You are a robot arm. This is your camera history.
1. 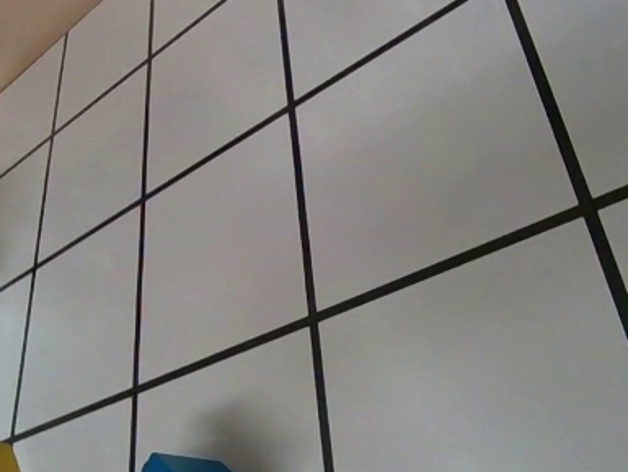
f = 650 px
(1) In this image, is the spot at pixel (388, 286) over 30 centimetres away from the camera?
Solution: No
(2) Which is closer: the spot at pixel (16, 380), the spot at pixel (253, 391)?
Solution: The spot at pixel (253, 391)
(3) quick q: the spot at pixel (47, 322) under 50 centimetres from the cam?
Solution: Yes
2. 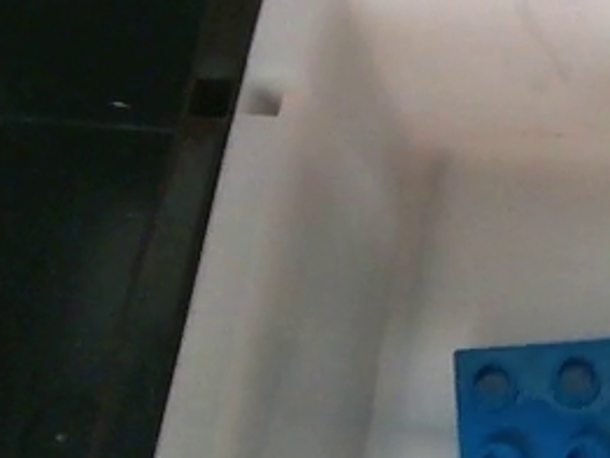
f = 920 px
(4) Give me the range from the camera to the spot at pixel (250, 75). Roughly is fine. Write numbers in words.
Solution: Fifteen centimetres
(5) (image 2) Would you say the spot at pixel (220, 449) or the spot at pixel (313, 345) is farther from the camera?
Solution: The spot at pixel (313, 345)
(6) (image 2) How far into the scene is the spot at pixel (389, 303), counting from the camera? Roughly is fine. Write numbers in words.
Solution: Twenty-one centimetres
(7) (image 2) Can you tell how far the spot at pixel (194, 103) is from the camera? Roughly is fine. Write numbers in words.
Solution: Fifteen centimetres
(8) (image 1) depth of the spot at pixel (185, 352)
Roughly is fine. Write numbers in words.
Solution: Twenty-seven centimetres
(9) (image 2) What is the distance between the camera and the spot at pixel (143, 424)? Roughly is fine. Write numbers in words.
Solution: Fourteen centimetres
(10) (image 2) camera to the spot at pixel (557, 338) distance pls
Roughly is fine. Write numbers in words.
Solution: Twenty centimetres
